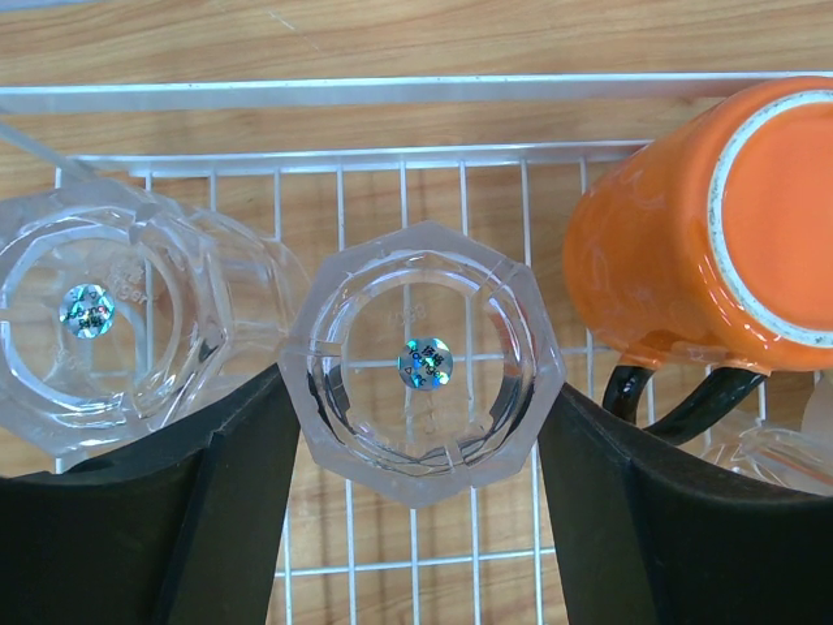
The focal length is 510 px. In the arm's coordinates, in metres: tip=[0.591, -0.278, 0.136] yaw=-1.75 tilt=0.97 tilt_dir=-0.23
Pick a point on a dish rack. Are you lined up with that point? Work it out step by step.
Dish rack: at (380, 91)
Where the gripper would land if it went straight down: (422, 380)
Gap right in the picture ≈ -0.015 m
Gap up in the picture ≈ 0.088 m
Picture right, in the arm's axes = (cos(yaw), sin(yaw)) = (cos(-1.75), sin(-1.75)) = (-0.178, -0.984)
Picture up, in the arm's axes = (-sin(yaw), cos(yaw)) = (0.984, -0.178)
Move = gap right × picture right + gap up × picture up = -0.015 × (-0.178, -0.984) + 0.088 × (0.984, -0.178) = (0.089, -0.001) m
Goal = tip + move = (0.591, -0.278) + (0.089, -0.001) = (0.680, -0.279) m
Distance to move = √(0.089² + (-0.001)²) = 0.089 m
Lined up (within 0.02 m)? 0.089 ≥ 0.02, so no
